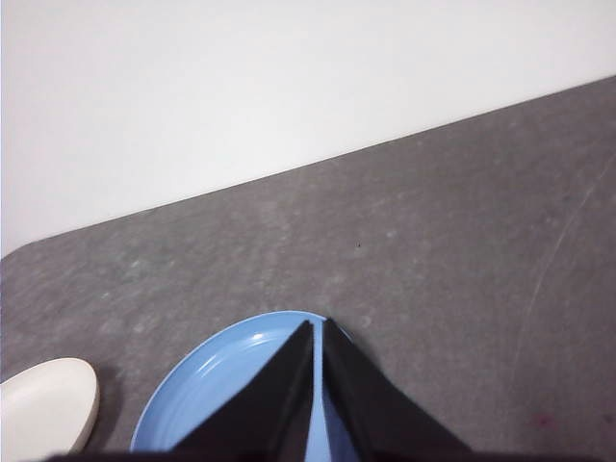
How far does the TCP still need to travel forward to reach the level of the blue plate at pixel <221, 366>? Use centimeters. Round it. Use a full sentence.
In the gripper's forward direction, the gap from the tips to the blue plate at pixel <221, 366> measures 24 cm.
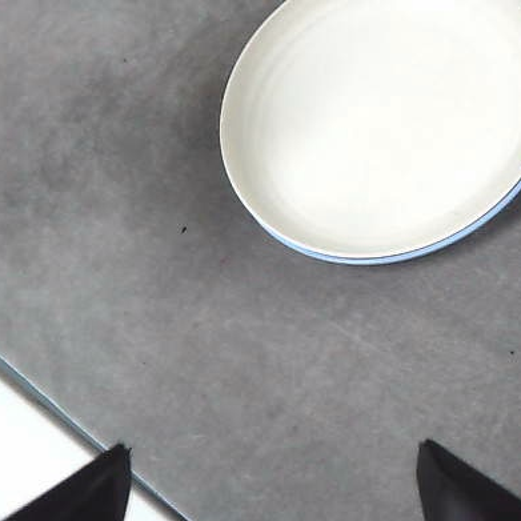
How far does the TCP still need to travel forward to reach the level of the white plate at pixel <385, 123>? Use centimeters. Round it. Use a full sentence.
In the gripper's forward direction, the gap from the tips to the white plate at pixel <385, 123> measures 30 cm.
